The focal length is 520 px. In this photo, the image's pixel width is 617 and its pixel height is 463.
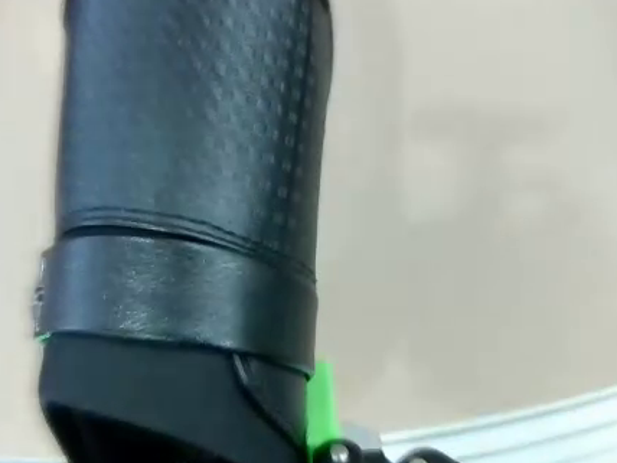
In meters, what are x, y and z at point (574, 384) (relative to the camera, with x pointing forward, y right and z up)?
(0.302, 0.174, -0.098)

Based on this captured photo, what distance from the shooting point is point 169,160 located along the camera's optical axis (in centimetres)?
9.6

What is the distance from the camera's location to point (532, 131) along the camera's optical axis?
0.29m

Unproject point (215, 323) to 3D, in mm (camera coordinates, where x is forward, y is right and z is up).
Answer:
(93, -17, -17)

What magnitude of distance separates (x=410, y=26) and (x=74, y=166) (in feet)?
0.81

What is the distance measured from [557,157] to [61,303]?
285 millimetres

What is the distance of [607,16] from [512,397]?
25.1 centimetres

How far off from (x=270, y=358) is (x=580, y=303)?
0.873 feet

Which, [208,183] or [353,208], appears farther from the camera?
[353,208]

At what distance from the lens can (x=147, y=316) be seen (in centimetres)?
9.0

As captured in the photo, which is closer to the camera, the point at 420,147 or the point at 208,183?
the point at 208,183

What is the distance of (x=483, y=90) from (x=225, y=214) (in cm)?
24.1

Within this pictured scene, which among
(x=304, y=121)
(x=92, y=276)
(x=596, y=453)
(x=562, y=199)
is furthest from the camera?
(x=596, y=453)

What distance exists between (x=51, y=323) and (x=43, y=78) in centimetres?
29.7

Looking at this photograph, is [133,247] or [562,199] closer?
[133,247]

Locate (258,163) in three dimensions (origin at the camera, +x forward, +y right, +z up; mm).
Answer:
(104, -10, 14)

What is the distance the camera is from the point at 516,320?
0.994 feet

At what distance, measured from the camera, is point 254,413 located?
95 millimetres

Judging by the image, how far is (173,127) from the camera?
9.7cm

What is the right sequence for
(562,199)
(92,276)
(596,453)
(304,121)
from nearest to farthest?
(92,276) → (304,121) → (562,199) → (596,453)

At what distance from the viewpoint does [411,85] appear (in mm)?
297

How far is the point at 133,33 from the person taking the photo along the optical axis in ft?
0.33

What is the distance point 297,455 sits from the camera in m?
0.10
